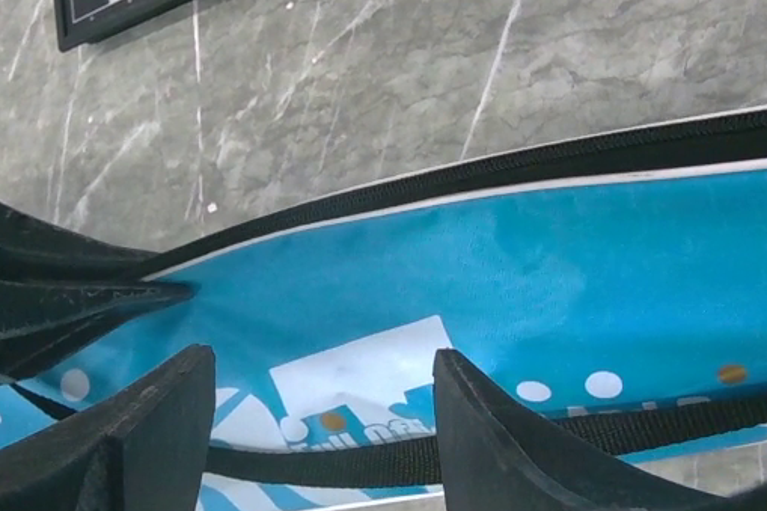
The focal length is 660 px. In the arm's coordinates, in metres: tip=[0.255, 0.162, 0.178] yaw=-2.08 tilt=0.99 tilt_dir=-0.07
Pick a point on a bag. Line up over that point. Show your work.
Bag: pixel (713, 261)
Where the gripper would land: (494, 324)
Error right in the image ≈ 0.071 m
Error up in the image ≈ 0.022 m
Image right, in the arm's axes = (cos(yaw), sin(yaw)) = (cos(-2.08), sin(-2.08)) = (-0.487, -0.873)
Image up, in the arm's axes = (-sin(yaw), cos(yaw)) = (0.873, -0.487)
Move = error right · image right + error up · image up = 0.071 · (-0.487, -0.873) + 0.022 · (0.873, -0.487) = (-0.015, -0.073) m
Goal = tip + move = (0.255, 0.162) + (-0.015, -0.073) = (0.240, 0.089) m
Distance to move = √((-0.015)² + (-0.073)²) = 0.075 m
Lined up before the move (within 0.02 m)? 0.075 ≥ 0.02, so no
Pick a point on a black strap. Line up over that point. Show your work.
Black strap: pixel (403, 462)
Where the gripper would land: (494, 324)
Error right in the image ≈ -0.044 m
Error up in the image ≈ -0.060 m
Image right, in the arm's axes = (cos(yaw), sin(yaw)) = (cos(-2.08), sin(-2.08)) = (-0.487, -0.873)
Image up, in the arm's axes = (-sin(yaw), cos(yaw)) = (0.873, -0.487)
Move = error right · image right + error up · image up = -0.044 · (-0.487, -0.873) + (-0.060) · (0.873, -0.487) = (-0.031, 0.068) m
Goal = tip + move = (0.255, 0.162) + (-0.031, 0.068) = (0.224, 0.230) m
Distance to move = √((-0.031)² + 0.068²) = 0.075 m
Lined up before the move (within 0.02 m)? 0.075 ≥ 0.02, so no
